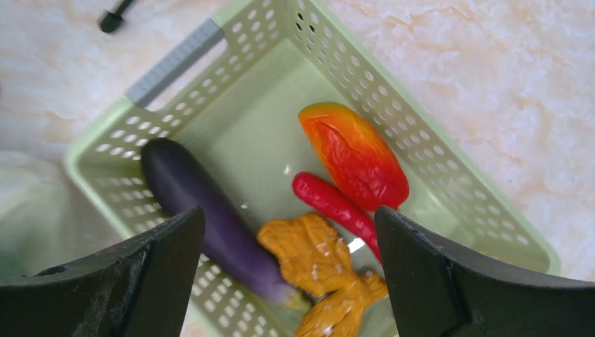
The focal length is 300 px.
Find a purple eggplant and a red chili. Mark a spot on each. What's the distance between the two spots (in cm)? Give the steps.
Purple eggplant: pixel (180, 182), depth ≈ 24.1 cm
Red chili: pixel (316, 192), depth ≈ 25.9 cm
Difference across the image ≈ 11.0 cm
Depth difference = 25.9 - 24.1 = 1.8 cm
Distance = sqrt(difference across the image^2 + depth difference^2) = sqrt(11.0^2 + 1.8^2) = 11.1 cm
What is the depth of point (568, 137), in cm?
29.5
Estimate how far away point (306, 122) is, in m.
0.259
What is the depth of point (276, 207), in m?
0.285
